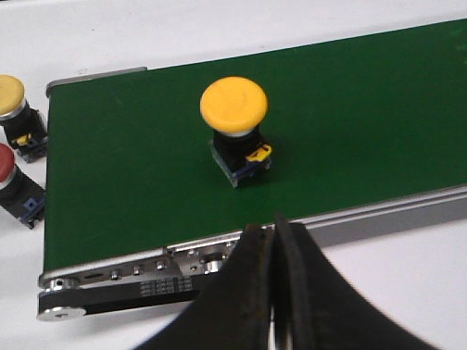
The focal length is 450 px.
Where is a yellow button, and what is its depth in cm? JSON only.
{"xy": [234, 105], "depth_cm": 25.4}
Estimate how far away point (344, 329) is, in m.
0.070
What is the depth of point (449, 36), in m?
0.379
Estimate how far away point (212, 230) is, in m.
0.297
